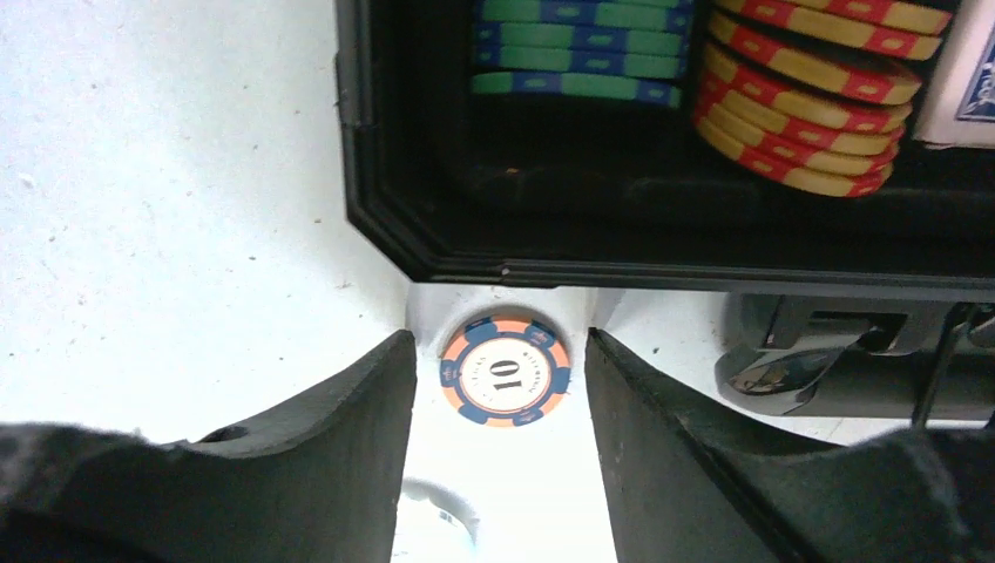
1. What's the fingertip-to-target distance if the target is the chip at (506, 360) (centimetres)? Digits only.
0.9
